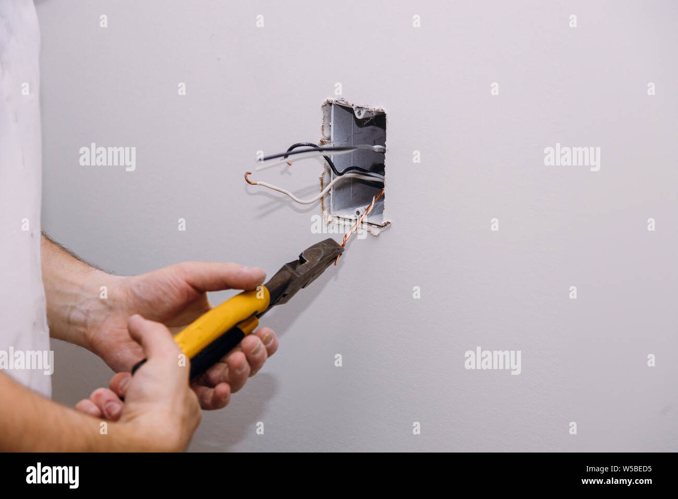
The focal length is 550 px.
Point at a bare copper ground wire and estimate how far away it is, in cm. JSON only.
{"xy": [359, 220], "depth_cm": 46.9}
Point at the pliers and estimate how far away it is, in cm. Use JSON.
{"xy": [250, 307], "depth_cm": 39.7}
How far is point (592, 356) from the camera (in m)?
0.447
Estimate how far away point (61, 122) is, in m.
0.543
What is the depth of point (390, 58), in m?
0.445
